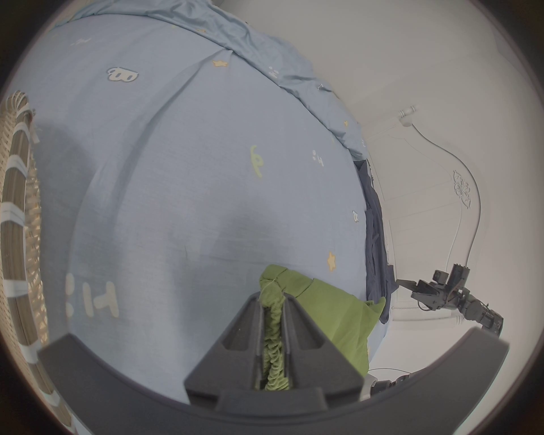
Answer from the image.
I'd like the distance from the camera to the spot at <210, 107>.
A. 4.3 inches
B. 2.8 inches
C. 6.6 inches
C
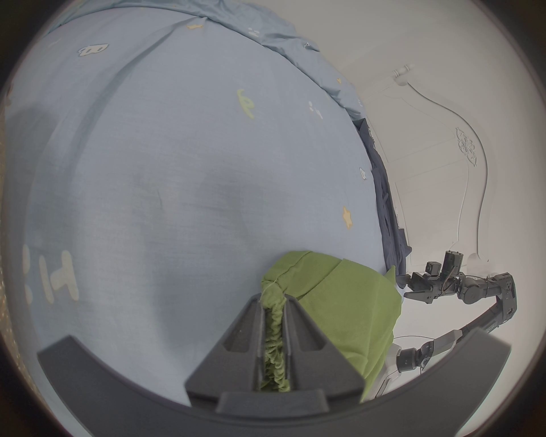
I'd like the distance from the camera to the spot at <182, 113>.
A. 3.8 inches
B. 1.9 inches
A
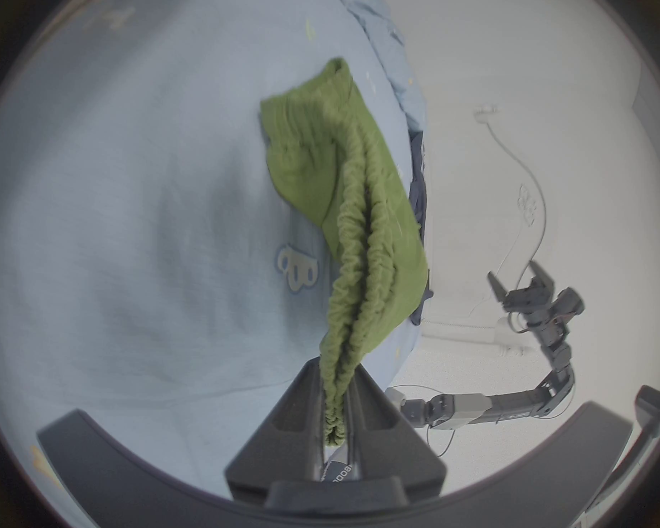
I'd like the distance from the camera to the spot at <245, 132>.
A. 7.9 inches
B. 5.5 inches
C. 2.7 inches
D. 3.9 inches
D
